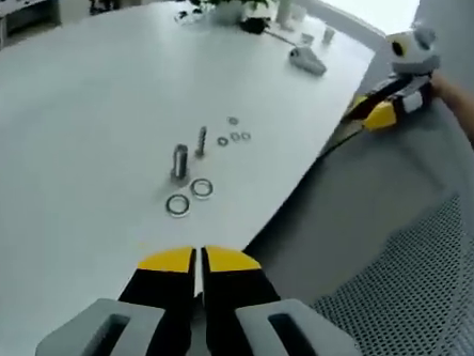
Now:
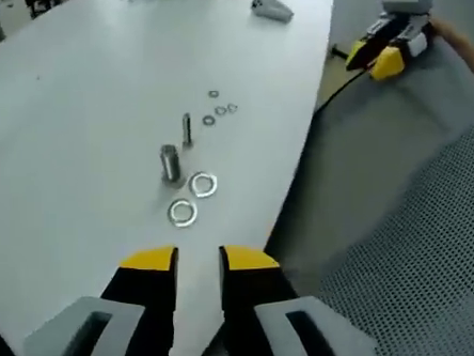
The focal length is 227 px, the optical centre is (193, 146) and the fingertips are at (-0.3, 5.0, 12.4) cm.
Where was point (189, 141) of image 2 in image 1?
[201, 152]
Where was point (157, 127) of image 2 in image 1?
[177, 134]
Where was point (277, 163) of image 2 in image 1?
[270, 188]
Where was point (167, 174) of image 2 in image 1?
[175, 171]
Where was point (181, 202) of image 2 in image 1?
[180, 198]
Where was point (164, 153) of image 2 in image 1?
[177, 151]
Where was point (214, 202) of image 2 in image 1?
[207, 205]
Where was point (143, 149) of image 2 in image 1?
[159, 148]
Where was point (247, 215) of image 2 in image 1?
[232, 223]
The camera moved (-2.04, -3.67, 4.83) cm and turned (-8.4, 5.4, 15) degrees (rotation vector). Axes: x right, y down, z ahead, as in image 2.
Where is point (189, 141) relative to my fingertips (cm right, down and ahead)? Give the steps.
In image 1: (201, 152)
Lens distortion: small
Without the rotation = (201, 152) rotated by (8.4, -5.4, -15) degrees = (177, 119)
Disparity in y = 119 - 141 = -22 px
Pixels from centre = 119 - 146 = -27 px
Depth = (focal length * move down - pixels from centre * move ahead) / disparity = (227 * (-3.67) - (-27) * 4.83) / (-22) = (-833.09 - (-130.41)) / (-22) = -702.68 / (-22) = 31.9 cm
Right of the camera = (x - centre x) * depth / focal length = (189 - 193) * 31.9 / 227 = -0.6 cm
Down from the camera = (y - centre y) * depth / focal length = (141 - 146) * 31.9 / 227 = -0.7 cm
Offset = (right, down, depth) - fingertips = (-0.6, -0.7, 31.9) - (-0.3, 5.0, 12.4) = (-0.3, -5.7, 19.5) cm
Between the fingers? no
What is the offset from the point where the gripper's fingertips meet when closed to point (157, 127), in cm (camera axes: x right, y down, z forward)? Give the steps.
In image 1: (177, 134)
Lens distortion: small
Without the rotation = (177, 134) rotated by (8.4, -5.4, -15) degrees = (148, 108)
Disparity in y = 108 - 127 = -19 px
Pixels from centre = 108 - 146 = -38 px
Depth = (focal length * move down - pixels from centre * move ahead) / disparity = (227 * (-3.67) - (-38) * 4.83) / (-19) = (-833.09 - (-183.54)) / (-19) = -649.55 / (-19) = 34.2 cm
Right of the camera = (x - centre x) * depth / focal length = (157 - 193) * 34.2 / 227 = -5.4 cm
Down from the camera = (y - centre y) * depth / focal length = (127 - 146) * 34.2 / 227 = -2.9 cm
Offset = (right, down, depth) - fingertips = (-5.4, -2.9, 34.2) - (-0.3, 5.0, 12.4) = (-5.1, -7.9, 21.8) cm
Between the fingers? no
